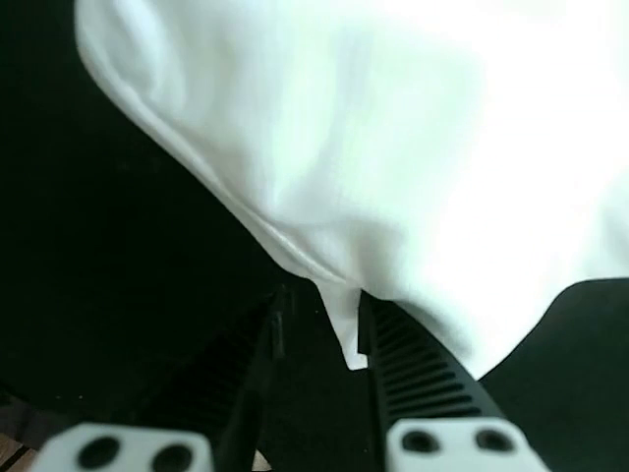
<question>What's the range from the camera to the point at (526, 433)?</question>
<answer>It's roughly 6.7 inches from the lens.</answer>
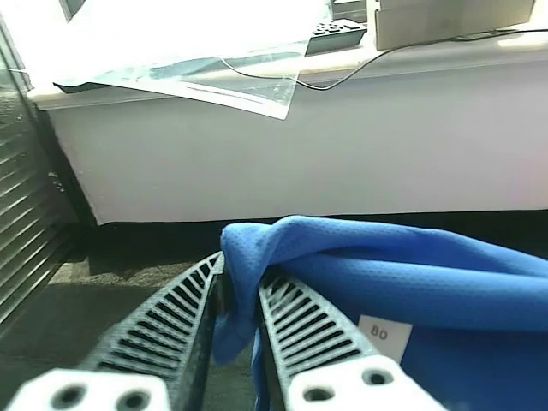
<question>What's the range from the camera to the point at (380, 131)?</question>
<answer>It's roughly 22.5 inches from the lens.</answer>
